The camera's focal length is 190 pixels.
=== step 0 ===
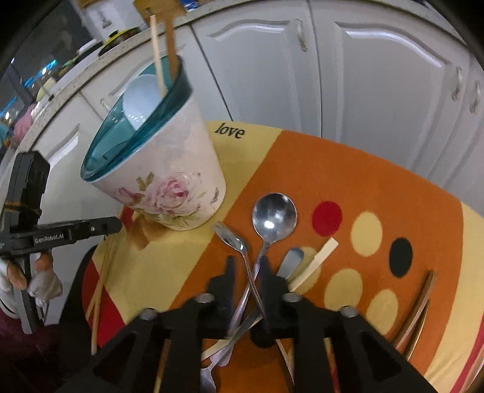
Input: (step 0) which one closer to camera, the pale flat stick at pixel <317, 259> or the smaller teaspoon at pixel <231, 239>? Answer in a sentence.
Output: It looks like the pale flat stick is nearer.
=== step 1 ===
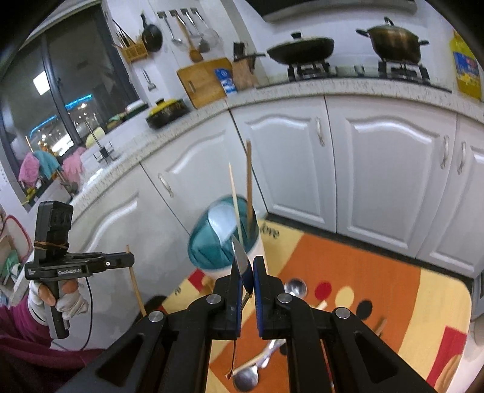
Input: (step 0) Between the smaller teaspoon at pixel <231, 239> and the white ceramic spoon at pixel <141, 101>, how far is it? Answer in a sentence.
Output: It comes to 16.7 centimeters.
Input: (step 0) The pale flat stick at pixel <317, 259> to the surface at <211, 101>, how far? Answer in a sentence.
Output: That's roughly 80.3 centimeters.
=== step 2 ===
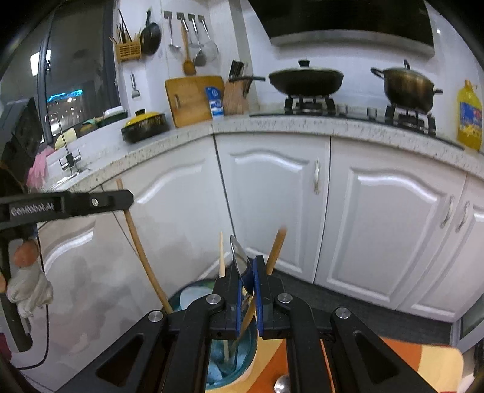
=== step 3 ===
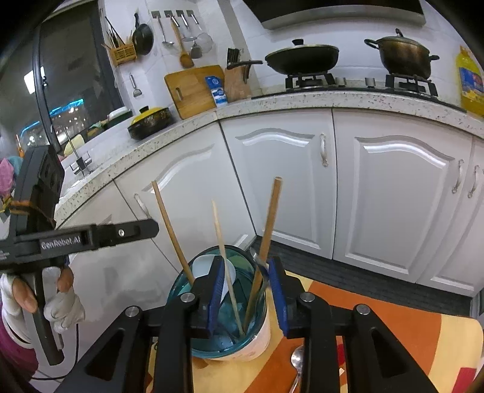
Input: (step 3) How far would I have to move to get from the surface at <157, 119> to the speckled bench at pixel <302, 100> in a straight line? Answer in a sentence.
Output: It comes to 69.8 centimeters.
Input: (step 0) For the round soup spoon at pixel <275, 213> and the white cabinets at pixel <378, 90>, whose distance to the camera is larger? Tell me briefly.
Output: the white cabinets
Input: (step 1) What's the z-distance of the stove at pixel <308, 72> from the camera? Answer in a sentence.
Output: The depth is 62.5 centimeters.
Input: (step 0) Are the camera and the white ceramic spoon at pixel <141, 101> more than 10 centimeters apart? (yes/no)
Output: yes
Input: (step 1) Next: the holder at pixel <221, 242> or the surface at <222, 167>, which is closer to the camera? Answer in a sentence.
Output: The holder at pixel <221, 242> is closer to the camera.
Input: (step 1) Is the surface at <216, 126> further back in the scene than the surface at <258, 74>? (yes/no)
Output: no
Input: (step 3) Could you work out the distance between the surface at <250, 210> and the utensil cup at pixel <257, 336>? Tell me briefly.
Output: Around 83.3 centimeters, point to point.
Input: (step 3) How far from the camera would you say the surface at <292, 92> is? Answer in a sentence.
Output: It's roughly 50.1 centimeters from the lens.
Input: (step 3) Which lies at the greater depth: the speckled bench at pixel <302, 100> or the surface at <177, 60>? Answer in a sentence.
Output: The farther one is the surface at <177, 60>.
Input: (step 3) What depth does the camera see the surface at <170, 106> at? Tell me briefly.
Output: 86.6 centimeters.
